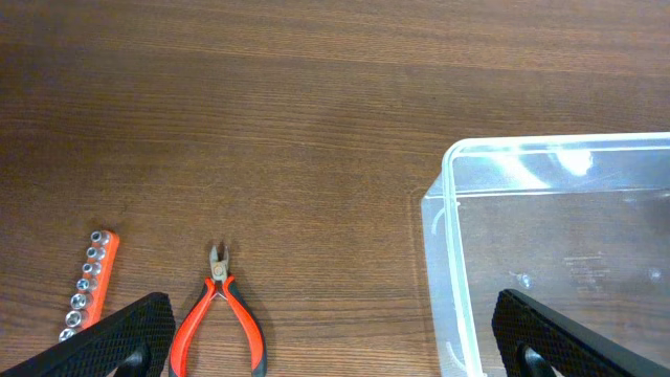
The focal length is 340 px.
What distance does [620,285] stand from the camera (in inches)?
11.74

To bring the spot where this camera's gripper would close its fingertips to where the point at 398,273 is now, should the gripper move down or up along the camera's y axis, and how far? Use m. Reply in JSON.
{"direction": "down", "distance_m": 0.039}

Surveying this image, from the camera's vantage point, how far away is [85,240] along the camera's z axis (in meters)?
0.30

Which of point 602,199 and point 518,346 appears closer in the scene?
point 518,346

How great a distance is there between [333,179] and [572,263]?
8.99 inches

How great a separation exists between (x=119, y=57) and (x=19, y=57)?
0.10 meters

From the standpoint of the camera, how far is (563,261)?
303 millimetres

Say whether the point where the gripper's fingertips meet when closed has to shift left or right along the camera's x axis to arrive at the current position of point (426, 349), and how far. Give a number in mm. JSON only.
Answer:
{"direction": "right", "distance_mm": 75}

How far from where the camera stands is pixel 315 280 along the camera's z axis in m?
0.29

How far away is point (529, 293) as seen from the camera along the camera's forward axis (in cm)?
29.4

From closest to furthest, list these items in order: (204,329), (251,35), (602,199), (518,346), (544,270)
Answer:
(518,346) < (204,329) < (544,270) < (602,199) < (251,35)

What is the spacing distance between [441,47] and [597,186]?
0.21 m

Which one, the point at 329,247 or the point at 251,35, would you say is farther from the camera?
the point at 251,35

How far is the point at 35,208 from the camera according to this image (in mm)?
304

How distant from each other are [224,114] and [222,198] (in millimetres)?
88

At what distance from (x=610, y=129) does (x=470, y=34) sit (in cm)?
17.7

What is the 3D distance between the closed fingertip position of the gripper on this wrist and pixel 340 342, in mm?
204

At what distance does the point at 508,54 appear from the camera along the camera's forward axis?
0.37 metres

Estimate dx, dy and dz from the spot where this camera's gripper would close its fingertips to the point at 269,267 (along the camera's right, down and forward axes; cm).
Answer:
(-5.7, 3.4, 20.0)

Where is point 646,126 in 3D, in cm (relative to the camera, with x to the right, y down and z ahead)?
(32.3, -6.6, 35.1)

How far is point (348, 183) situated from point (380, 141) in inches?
2.15

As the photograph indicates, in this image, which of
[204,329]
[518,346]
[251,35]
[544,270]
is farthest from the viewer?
[251,35]

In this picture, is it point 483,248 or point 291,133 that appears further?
point 291,133

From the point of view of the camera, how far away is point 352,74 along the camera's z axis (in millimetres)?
358

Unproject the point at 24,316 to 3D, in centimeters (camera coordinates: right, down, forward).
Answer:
(-25.6, 10.4, 27.7)

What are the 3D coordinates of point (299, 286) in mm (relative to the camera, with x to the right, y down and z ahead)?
(-31, 82, 291)

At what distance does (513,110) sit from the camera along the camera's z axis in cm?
35.1
